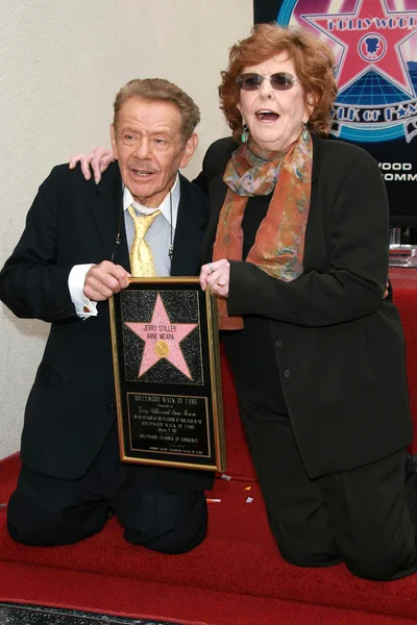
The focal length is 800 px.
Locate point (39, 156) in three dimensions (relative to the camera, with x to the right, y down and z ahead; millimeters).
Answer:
(-615, -566, 2912)

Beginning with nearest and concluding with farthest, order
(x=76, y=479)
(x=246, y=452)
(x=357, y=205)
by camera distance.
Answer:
(x=357, y=205), (x=76, y=479), (x=246, y=452)

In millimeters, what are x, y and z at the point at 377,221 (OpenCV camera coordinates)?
(386, -208, 1828)

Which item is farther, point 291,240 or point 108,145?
point 108,145

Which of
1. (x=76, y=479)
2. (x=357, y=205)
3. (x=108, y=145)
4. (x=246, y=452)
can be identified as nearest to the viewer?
(x=357, y=205)

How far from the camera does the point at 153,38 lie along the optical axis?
3631 millimetres

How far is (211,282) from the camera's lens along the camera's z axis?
1845 millimetres

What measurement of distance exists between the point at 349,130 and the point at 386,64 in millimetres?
253

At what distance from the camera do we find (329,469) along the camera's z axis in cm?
193

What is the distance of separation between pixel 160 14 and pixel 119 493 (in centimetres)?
235

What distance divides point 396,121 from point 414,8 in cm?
37

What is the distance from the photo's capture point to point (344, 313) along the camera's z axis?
1.83 meters

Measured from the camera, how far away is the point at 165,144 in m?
2.04

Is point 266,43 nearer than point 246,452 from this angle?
Yes

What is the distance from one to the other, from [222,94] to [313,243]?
0.47 metres

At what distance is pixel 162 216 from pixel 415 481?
98cm

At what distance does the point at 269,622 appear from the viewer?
76.9 inches

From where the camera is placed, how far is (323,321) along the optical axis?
1840 millimetres

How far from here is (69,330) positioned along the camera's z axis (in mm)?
2158

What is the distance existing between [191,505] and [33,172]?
136 cm

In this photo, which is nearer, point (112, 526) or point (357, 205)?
point (357, 205)

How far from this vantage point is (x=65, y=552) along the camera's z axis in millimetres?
2240

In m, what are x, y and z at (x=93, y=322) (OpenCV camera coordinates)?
(-0.31, 0.03, 2.15)
